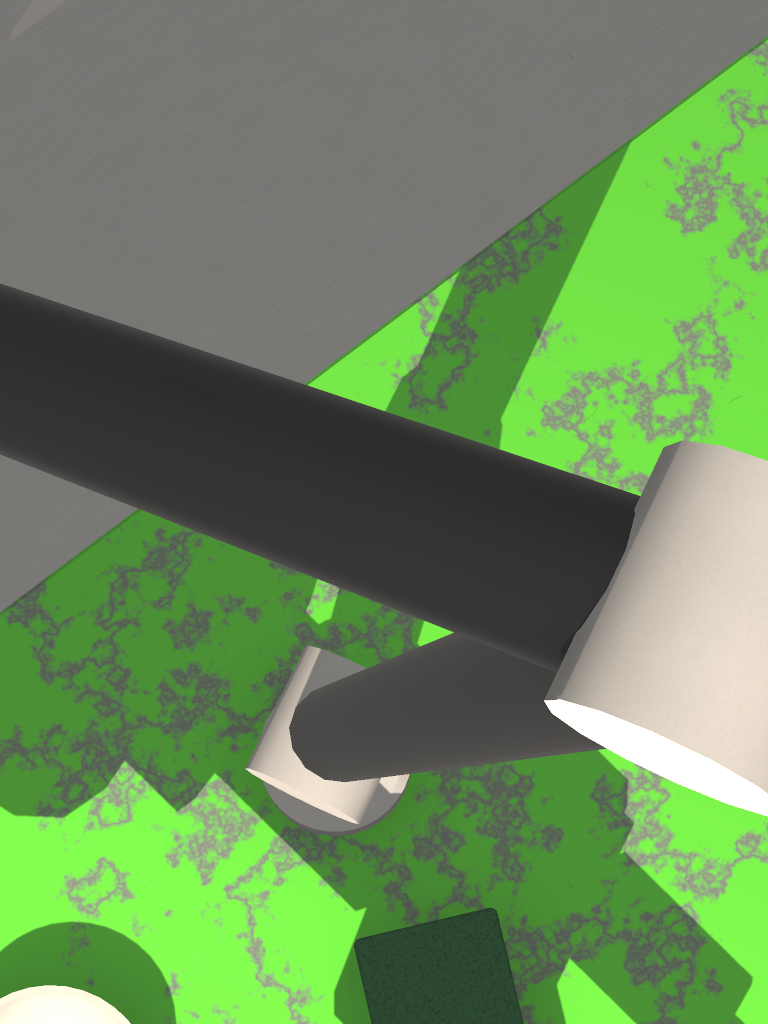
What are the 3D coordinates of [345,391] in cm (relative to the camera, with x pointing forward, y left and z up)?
(122.5, 1.8, 5.7)

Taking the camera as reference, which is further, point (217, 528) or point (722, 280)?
point (722, 280)

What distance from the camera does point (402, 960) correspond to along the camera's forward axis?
44.82 inches

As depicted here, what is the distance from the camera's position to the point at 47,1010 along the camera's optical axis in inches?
45.53

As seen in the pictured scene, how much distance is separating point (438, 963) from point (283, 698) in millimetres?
151

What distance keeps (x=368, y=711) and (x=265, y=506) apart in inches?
11.59

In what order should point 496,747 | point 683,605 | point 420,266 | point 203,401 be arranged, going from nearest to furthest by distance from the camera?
1. point 683,605
2. point 203,401
3. point 496,747
4. point 420,266

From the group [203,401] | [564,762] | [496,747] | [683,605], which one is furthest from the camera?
[564,762]

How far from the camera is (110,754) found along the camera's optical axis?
1.192 m

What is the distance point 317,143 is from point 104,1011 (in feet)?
2.971

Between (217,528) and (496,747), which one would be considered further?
(496,747)

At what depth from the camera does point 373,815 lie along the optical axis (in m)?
1.153

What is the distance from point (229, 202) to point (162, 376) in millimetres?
1320

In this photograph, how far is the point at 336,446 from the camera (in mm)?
555

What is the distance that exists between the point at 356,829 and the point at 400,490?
2.085 ft

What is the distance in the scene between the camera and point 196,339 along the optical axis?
1.873 metres

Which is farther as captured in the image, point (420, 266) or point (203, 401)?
point (420, 266)

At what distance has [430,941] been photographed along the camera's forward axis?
1140 millimetres

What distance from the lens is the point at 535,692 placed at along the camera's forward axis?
0.600 meters

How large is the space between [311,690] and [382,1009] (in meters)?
0.163

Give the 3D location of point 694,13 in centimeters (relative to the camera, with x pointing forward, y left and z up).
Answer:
(192.2, -23.0, 37.0)

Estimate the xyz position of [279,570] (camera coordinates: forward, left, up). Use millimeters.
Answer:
(1208, 49, -27)

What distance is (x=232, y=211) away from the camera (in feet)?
6.207
